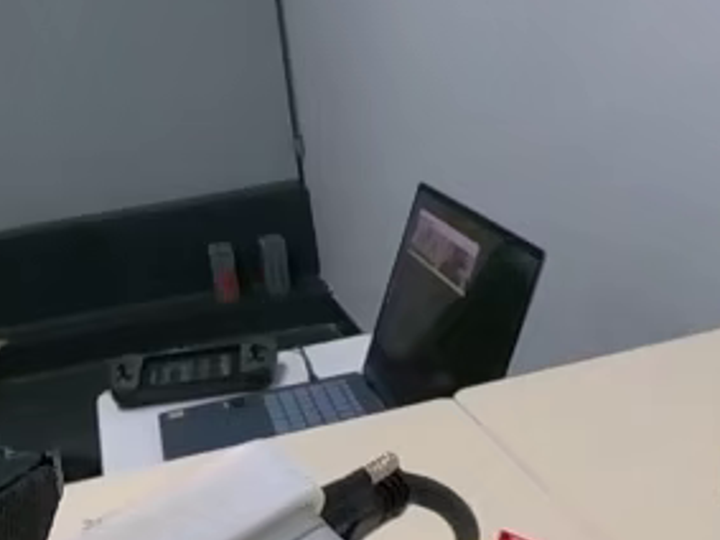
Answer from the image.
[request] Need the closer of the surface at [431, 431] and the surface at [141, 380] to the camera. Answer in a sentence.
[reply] The surface at [431, 431] is closer.
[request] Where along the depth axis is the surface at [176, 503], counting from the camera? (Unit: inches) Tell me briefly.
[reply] Maybe 5.1 inches.
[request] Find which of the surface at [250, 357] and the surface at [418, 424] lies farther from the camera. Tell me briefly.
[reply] Farther: the surface at [250, 357]
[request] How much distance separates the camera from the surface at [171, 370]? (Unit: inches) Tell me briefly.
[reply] Roughly 42.8 inches.
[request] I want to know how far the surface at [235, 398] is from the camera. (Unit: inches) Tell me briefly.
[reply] About 40.9 inches.
